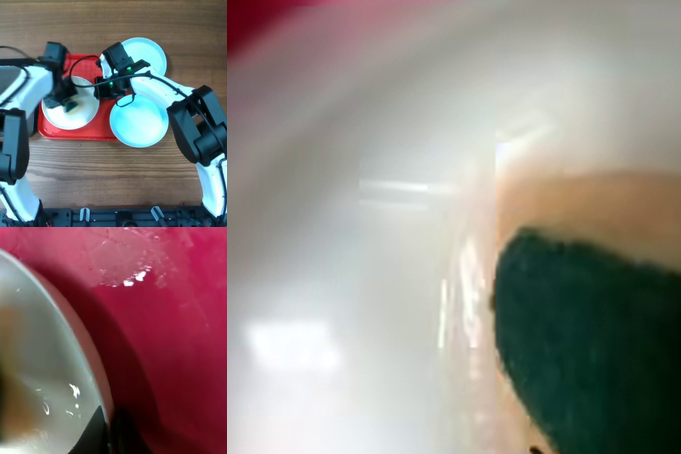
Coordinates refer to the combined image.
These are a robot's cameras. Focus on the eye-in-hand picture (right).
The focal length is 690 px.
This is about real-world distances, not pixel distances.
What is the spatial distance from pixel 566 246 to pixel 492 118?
2.0 centimetres

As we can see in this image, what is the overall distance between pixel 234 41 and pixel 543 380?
0.058 metres

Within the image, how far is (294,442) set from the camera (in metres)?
0.106

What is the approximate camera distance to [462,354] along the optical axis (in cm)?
10.2

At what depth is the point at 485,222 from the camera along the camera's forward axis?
9.8cm

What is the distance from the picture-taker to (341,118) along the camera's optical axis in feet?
0.315

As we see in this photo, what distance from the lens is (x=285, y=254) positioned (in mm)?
102

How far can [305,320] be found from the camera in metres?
0.103

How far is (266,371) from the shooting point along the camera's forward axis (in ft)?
0.345

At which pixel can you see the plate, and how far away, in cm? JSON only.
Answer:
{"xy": [270, 212], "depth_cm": 10.0}

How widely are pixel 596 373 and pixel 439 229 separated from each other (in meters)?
0.029

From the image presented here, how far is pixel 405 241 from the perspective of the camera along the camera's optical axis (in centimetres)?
10.0

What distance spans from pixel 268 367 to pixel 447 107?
0.044m

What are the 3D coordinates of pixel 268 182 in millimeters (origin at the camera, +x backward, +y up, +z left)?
(-99, 6, 23)

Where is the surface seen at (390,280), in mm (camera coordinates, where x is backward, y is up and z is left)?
(-101, -7, 8)
